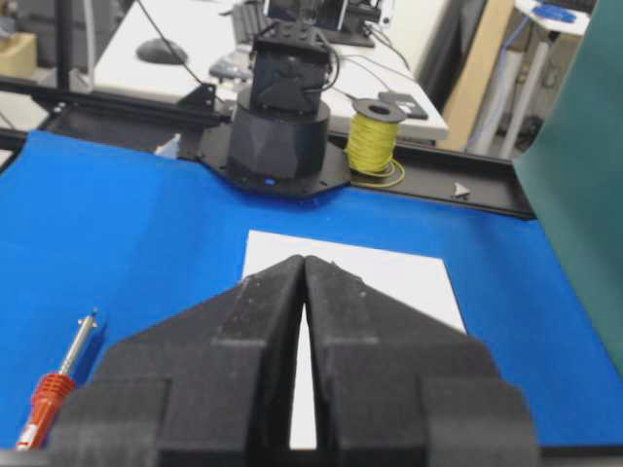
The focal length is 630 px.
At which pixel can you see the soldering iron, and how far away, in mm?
[58,383], 426 mm

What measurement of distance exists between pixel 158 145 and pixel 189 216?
206 mm

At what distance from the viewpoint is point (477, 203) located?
84.1 centimetres

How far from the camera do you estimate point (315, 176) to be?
76.9 cm

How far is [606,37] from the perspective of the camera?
0.658 meters

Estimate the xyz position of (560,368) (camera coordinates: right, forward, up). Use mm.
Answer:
(234, 586, -117)

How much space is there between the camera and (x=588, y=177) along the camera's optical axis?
0.678m

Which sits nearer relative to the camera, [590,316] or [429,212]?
[590,316]

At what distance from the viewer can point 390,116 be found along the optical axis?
0.817 meters

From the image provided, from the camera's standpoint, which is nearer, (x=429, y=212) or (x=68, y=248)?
(x=68, y=248)

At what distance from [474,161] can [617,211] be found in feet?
1.125

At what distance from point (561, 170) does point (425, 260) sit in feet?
0.667

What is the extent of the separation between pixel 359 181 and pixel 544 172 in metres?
0.232

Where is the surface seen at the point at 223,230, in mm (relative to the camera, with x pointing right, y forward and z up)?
(-90, 681, 13)

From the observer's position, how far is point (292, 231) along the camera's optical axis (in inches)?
27.69

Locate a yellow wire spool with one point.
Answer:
(374,132)

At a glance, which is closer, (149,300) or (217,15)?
(149,300)

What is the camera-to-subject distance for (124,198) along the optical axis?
0.700 m

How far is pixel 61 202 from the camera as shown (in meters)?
0.673
